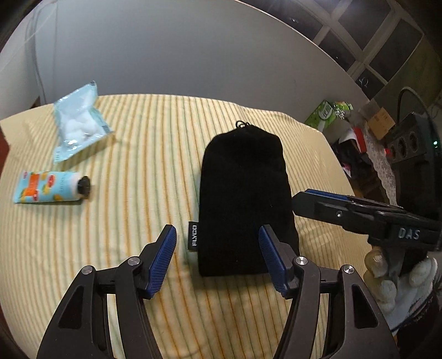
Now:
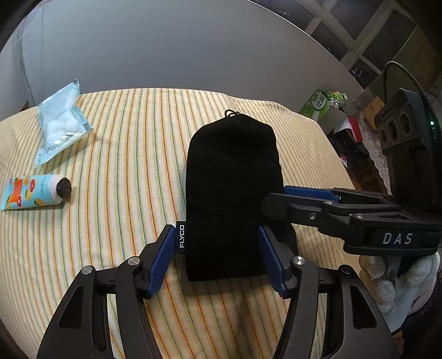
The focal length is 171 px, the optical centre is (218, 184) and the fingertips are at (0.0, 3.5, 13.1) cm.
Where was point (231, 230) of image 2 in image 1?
[241, 231]
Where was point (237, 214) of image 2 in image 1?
[247, 218]
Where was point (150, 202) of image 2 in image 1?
[166, 202]
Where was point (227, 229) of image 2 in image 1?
[237, 231]
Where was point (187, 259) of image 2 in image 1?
[199, 256]
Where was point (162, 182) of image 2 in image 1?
[178, 185]
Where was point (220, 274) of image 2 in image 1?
[227, 271]
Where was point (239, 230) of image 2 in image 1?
[248, 232]
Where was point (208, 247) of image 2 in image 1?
[219, 245]
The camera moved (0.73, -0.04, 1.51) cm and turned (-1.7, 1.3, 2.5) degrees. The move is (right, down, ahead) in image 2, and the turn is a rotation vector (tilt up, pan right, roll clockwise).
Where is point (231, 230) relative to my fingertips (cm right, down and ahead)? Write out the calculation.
In image 1: (241, 231)
Lens distortion: small
Without the rotation = (241, 231) rotated by (1.7, -1.3, -2.5) degrees = (239, 225)
Parallax in x = 239 - 231 = 8 px, too small to triangulate
Depth by eye: about 12.5 cm
Right of the camera = (x - centre x) * depth / focal length = (231 - 218) * 12.5 / 171 = 1.0 cm
Down from the camera = (y - centre y) * depth / focal length = (230 - 184) * 12.5 / 171 = 3.4 cm
From the fingertips = (right, down, depth) - fingertips = (1.0, 3.4, 12.5) - (0.0, 3.5, 13.1) = (1.0, -0.1, -0.6) cm
If I closed now, would that point be between the fingertips? yes
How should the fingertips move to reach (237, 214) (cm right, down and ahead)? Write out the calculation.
In image 1: (247, 218)
Lens distortion: small
Without the rotation = (247, 218) rotated by (1.7, -1.3, -2.5) degrees = (244, 211)
Parallax in x = 244 - 237 = 7 px, too small to triangulate
Depth by eye: about 13.1 cm
Right of the camera = (x - centre x) * depth / focal length = (237 - 218) * 13.1 / 171 = 1.5 cm
Down from the camera = (y - centre y) * depth / focal length = (214 - 184) * 13.1 / 171 = 2.3 cm
From the fingertips = (right, down, depth) - fingertips = (1.5, 2.3, 13.1) - (0.0, 3.5, 13.1) = (1.5, -1.2, 0.0) cm
If I closed now, would that point be between the fingertips? maybe
